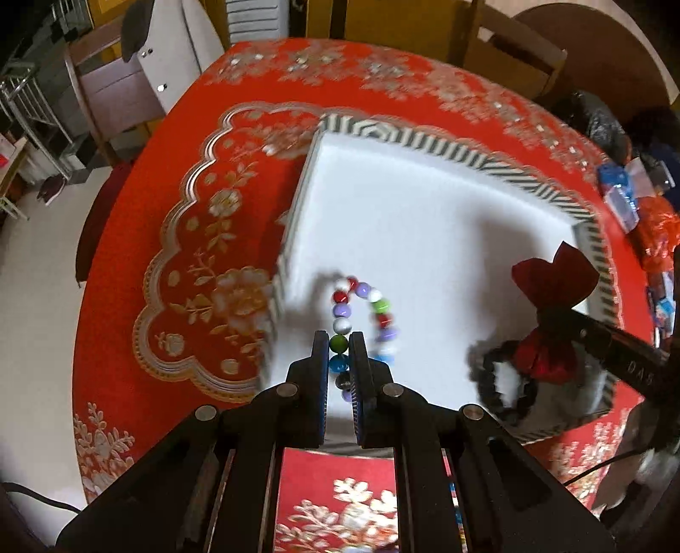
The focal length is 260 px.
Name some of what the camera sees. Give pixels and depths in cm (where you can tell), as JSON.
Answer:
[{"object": "colorful bead bracelet", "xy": [366, 311]}, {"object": "red flowery tablecloth", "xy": [179, 238], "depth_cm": 17.5}, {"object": "black bracelet", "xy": [497, 383]}]

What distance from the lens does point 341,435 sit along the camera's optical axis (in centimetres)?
14.0

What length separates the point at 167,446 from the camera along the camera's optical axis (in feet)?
0.16

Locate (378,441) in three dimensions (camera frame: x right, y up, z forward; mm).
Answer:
(13, -49, 68)

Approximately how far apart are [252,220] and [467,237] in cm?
17.1

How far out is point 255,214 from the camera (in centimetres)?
18.7

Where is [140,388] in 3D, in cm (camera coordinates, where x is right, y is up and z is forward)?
(-14.1, -7.9, 13.7)

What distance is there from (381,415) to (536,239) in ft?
0.80

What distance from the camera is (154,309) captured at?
156 mm

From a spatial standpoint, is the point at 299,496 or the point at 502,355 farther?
the point at 502,355

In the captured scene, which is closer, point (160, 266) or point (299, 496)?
point (299, 496)

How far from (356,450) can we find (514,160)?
34.7 centimetres

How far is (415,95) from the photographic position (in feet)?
0.87

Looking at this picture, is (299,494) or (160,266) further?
(160,266)

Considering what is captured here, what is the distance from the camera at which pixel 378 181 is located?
0.665 ft

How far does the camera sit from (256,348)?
157 mm

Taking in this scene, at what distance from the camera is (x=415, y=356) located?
0.16 m

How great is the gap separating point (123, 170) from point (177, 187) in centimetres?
69.5
